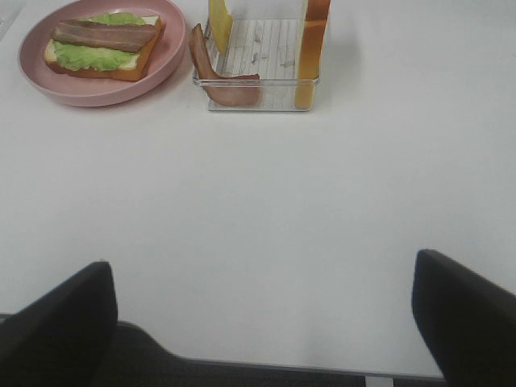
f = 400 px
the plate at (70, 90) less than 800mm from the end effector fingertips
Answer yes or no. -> yes
